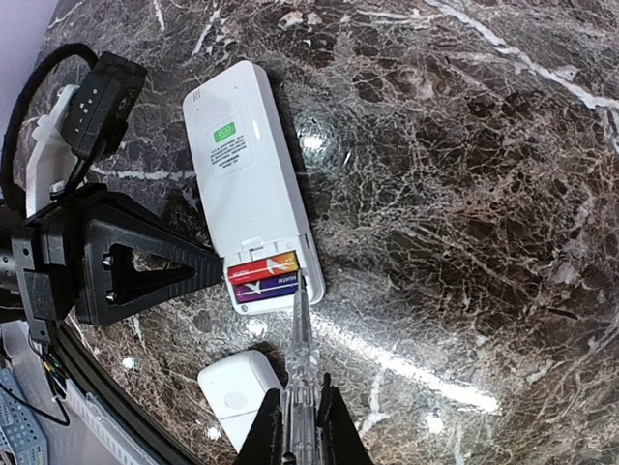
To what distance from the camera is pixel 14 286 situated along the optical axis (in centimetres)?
13.6

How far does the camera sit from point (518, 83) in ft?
0.40

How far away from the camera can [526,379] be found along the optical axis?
0.12 meters

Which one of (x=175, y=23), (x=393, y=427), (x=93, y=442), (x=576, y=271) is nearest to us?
(x=576, y=271)

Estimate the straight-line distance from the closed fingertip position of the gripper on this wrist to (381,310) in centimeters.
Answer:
7.7

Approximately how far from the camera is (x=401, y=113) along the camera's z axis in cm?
14.9

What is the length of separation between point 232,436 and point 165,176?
18.1 cm

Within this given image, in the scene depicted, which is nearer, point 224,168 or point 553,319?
point 553,319

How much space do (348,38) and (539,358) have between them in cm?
19.1

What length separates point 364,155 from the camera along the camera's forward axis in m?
0.16

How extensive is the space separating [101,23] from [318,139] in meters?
0.31

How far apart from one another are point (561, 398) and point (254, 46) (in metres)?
0.26

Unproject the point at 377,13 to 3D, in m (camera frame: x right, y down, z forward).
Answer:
(0.042, -0.119, 0.150)

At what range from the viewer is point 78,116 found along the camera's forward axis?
0.13 m

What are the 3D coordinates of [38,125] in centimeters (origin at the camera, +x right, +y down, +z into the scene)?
(-12.6, -5.2, 11.9)

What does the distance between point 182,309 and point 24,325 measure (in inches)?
15.78

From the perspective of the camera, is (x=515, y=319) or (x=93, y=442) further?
(x=93, y=442)

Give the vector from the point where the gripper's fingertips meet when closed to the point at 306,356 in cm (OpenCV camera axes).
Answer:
(0.2, -1.2, 1.1)

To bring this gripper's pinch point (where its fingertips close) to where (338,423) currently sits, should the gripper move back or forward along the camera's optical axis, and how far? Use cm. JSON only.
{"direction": "back", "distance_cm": 2.4}

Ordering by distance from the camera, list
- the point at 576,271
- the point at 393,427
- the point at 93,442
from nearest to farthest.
the point at 576,271 < the point at 393,427 < the point at 93,442

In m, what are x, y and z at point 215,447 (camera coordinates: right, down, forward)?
(-0.066, 0.165, 0.214)

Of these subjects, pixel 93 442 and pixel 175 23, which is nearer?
pixel 175 23

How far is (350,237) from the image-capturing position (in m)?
0.16

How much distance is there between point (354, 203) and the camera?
0.16 meters

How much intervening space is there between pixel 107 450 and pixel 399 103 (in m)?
0.45

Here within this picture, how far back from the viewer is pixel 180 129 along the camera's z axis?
21.2 cm

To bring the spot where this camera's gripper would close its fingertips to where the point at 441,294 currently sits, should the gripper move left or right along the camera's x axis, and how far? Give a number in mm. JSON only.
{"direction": "right", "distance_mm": 66}
